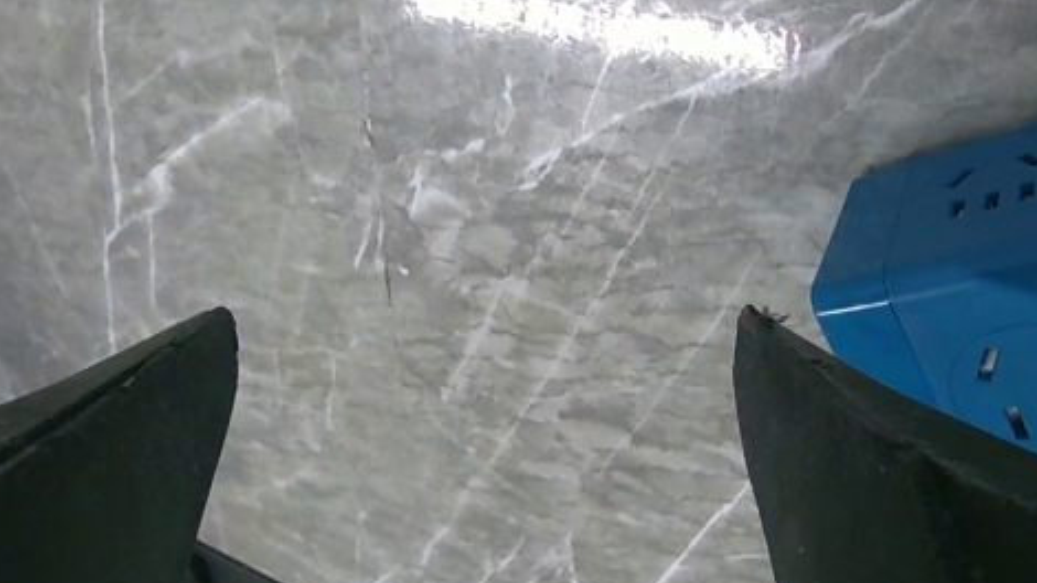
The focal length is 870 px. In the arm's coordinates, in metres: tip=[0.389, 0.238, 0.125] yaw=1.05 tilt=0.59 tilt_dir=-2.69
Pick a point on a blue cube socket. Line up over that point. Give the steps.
Blue cube socket: pixel (1024, 305)
Spot straight below the gripper: (693, 102)
Error right in the image: about 0.082 m
Error up in the image: about 0.002 m
Image right, in the arm's axes = (cos(yaw), sin(yaw)) = (cos(1.05), sin(1.05)) = (0.498, 0.867)
Image up, in the arm's axes = (-sin(yaw), cos(yaw)) = (-0.867, 0.498)
Move = error right * image right + error up * image up = 0.082 * (0.498, 0.867) + 0.002 * (-0.867, 0.498) = (0.039, 0.072) m
Target = tip + move = (0.389, 0.238) + (0.039, 0.072) = (0.428, 0.310) m
Distance to move = sqrt(0.039^2 + 0.072^2) = 0.082 m
Lined up before moving (within 0.02 m)? 0.082 >= 0.02, so no
